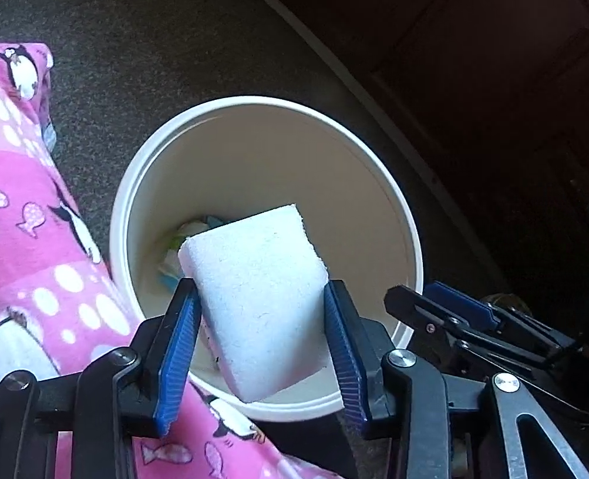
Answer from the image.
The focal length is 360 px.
**Question:** what is distance of the white bucket at 389,196 to the camera
I need it in meters. No need to be exact. Just the number.
**Answer:** 0.35

**Question:** What's the z-distance of the surface at 61,373 from the camera in meters? No need to be exact. Just the number.
**Answer:** 0.12

**Question:** is the surface at 255,28 more distant from the lens than the white foam block at 259,295
Answer yes or no.
**Answer:** yes

**Question:** In the actual world, the surface at 255,28 is how far from the white bucket at 389,196 in meters? No need to be exact. Just the number.
**Answer:** 0.88

**Question:** the camera and the surface at 30,211 more than 0.2 meters apart? Answer yes or no.
**Answer:** no

**Question:** Is the surface at 296,472 or is the surface at 301,163 the farther one from the camera?
**Answer:** surface at 301,163

**Question:** Would you say the surface at 131,117 lies more than 0.5 meters from where the camera is? Answer yes or no.
**Answer:** yes

